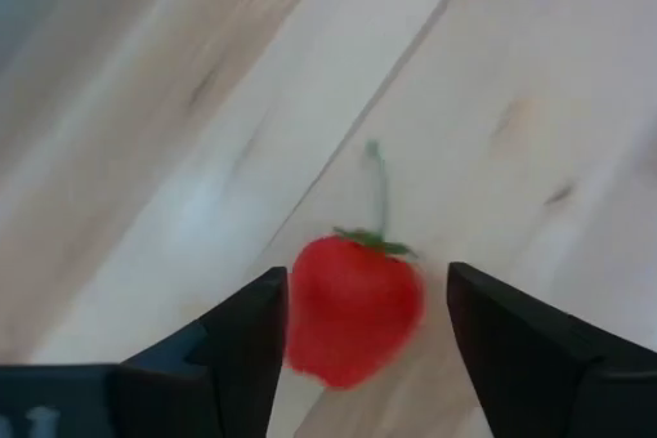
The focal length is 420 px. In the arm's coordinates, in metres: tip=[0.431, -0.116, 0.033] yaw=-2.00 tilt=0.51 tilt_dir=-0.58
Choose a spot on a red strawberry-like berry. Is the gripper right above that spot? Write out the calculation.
Red strawberry-like berry: at (353, 305)
Spot straight below the gripper: (355, 281)
Gap right in the picture ≈ 0.000 m
Gap up in the picture ≈ -0.008 m
Picture right, in the arm's axes = (cos(yaw), sin(yaw)) = (cos(-2.00), sin(-2.00)) = (-0.416, -0.909)
Picture up, in the arm's axes = (-sin(yaw), cos(yaw)) = (0.909, -0.416)
Move = gap right × picture right + gap up × picture up = 0.000 × (-0.416, -0.909) + (-0.008) × (0.909, -0.416) = (-0.007, 0.003) m
Target = tip + move = (0.431, -0.116) + (-0.007, 0.003) = (0.424, -0.113) m
Length of the move = √((-0.007)² + 0.003²) = 0.008 m
Lined up (within 0.02 m)? 0.008 < 0.02, so yes
